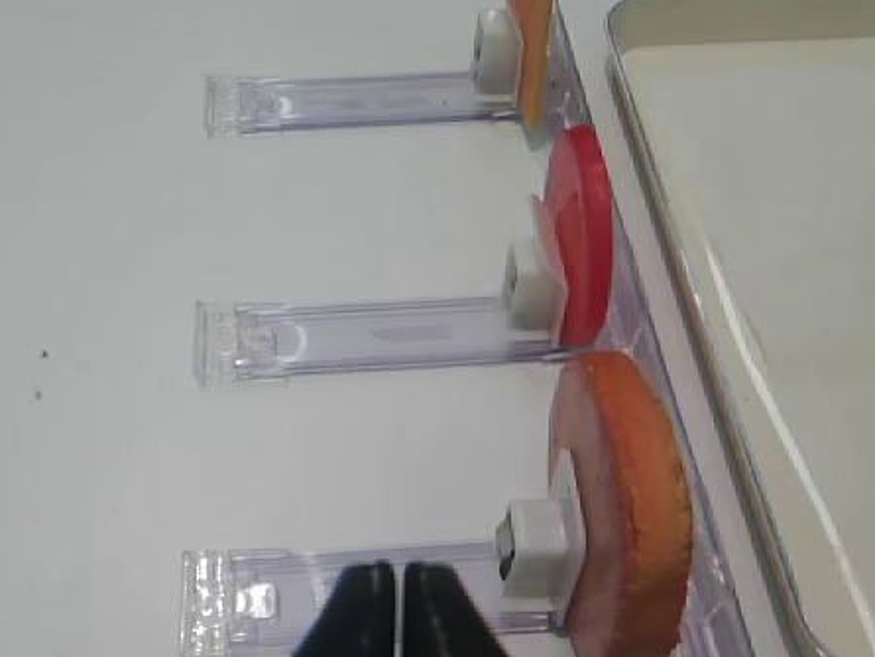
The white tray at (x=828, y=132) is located 418 mm from the end effector's fingertips.
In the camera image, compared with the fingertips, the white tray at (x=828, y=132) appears higher.
